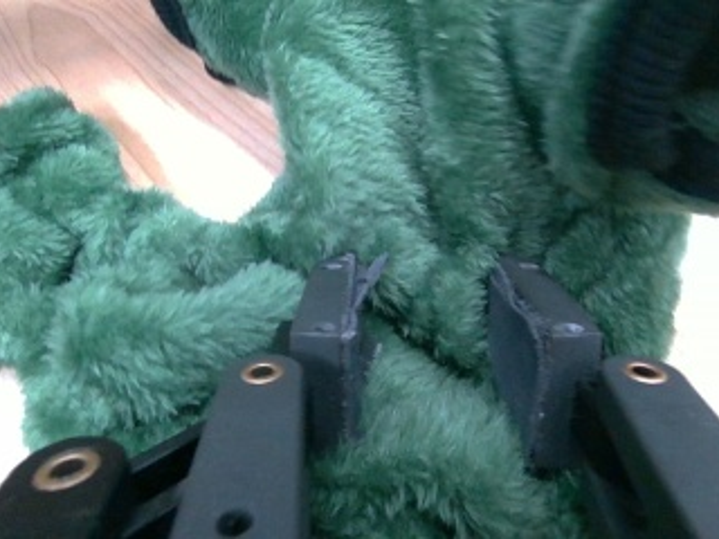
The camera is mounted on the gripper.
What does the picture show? A dark two-fingered gripper is positioned over a fluffy green fabric item with black trim, lying on a light wood-grain surface.
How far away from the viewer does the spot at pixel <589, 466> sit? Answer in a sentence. I'd estimate 0.068 metres.
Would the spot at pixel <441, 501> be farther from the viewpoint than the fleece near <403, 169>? No.
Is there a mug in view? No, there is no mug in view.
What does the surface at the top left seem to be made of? Light wood or wood-look laminate
